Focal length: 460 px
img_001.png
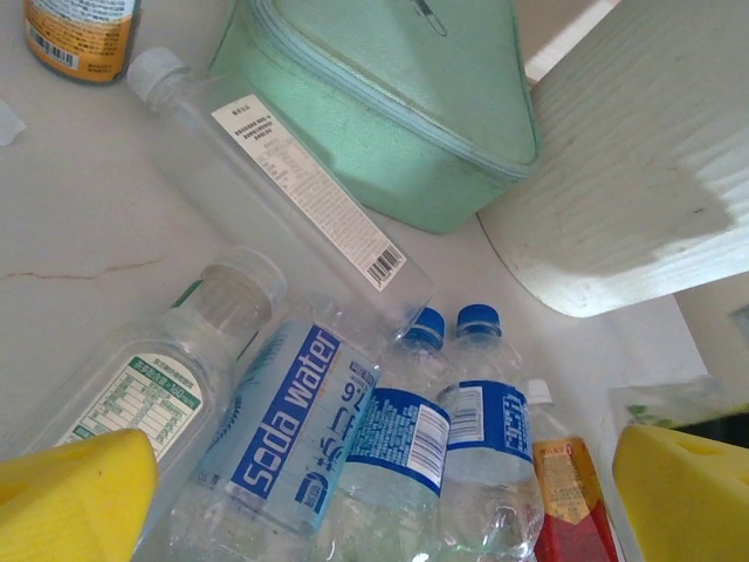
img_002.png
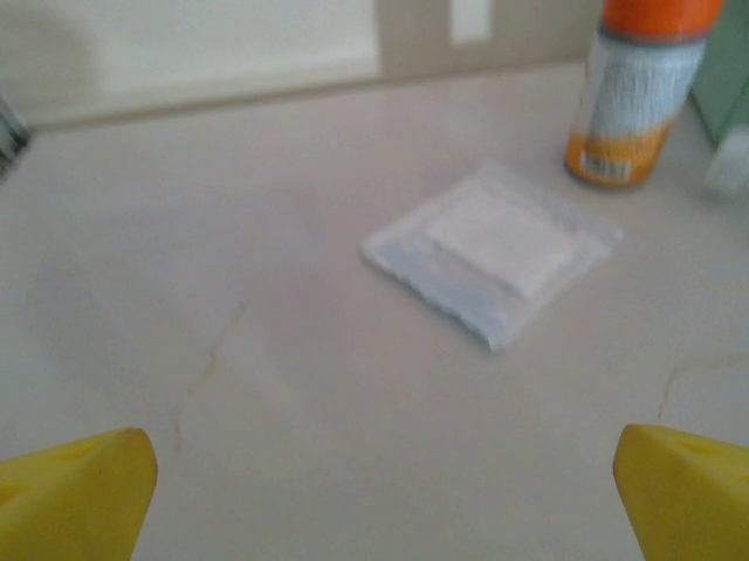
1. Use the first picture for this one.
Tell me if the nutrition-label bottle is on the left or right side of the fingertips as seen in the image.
left
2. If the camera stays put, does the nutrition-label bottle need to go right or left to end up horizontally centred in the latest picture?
left
